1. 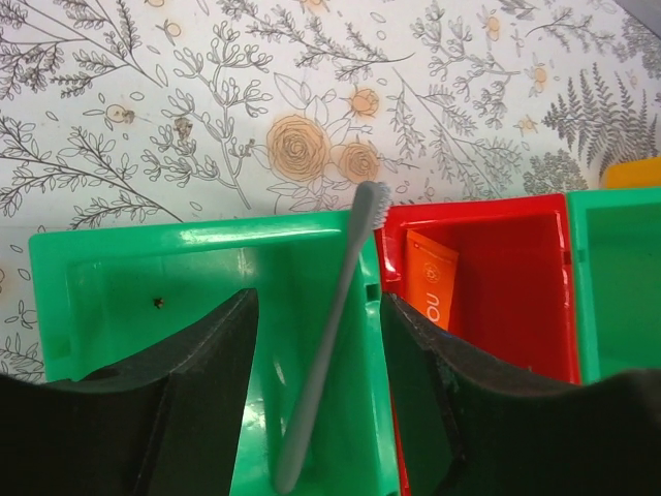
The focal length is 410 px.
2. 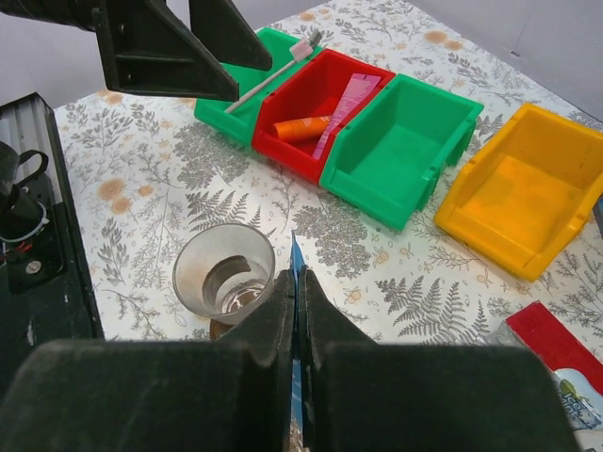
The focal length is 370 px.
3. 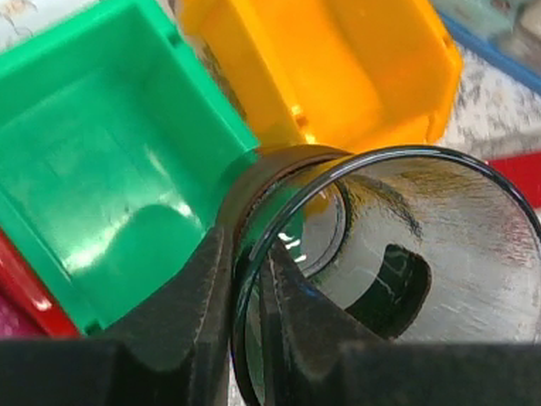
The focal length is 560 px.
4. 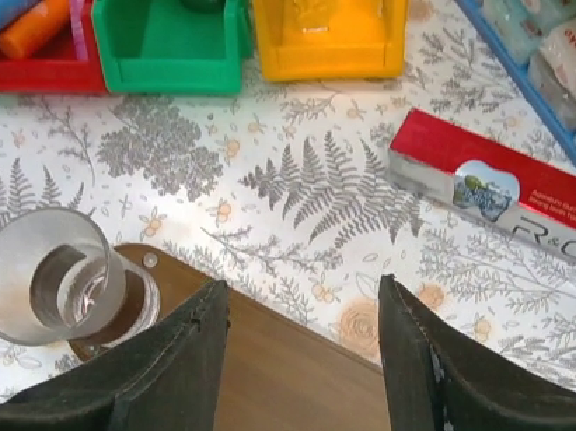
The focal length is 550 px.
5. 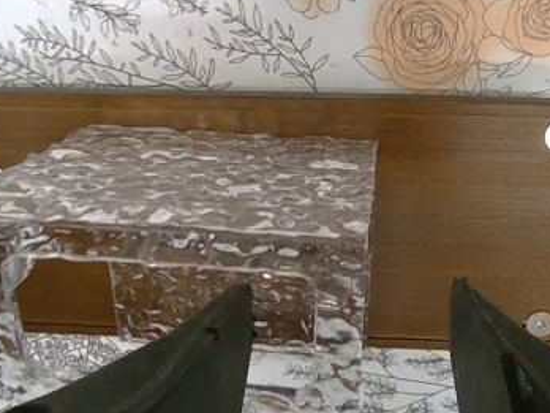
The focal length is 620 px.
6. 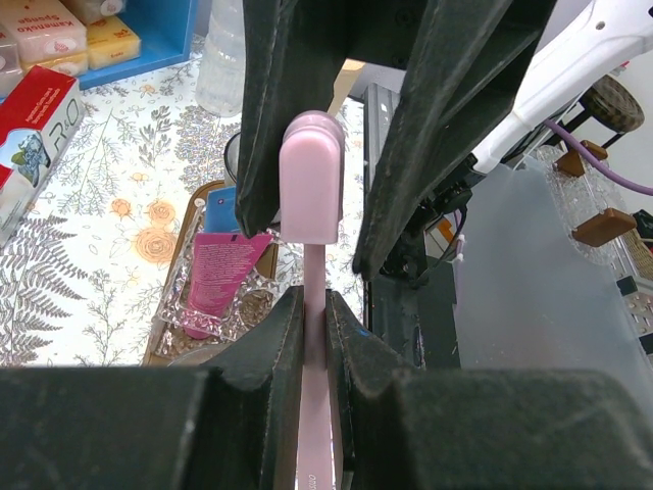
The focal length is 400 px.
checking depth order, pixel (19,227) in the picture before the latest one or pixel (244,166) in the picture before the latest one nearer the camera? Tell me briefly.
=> Closer: pixel (19,227) in the picture before the latest one
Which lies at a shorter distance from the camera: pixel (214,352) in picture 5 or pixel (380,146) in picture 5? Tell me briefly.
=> That would be pixel (214,352) in picture 5.
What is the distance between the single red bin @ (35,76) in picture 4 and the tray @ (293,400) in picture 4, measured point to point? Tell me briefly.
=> roughly 35.9 centimeters
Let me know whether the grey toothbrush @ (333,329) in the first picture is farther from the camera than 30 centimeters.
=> Nope.
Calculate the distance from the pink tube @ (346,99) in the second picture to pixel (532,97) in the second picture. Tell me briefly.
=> I'd say 29.3 centimeters.
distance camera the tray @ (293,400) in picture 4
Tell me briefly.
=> Roughly 38.8 centimeters.
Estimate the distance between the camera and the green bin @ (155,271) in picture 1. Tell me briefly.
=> Roughly 20.2 centimeters.
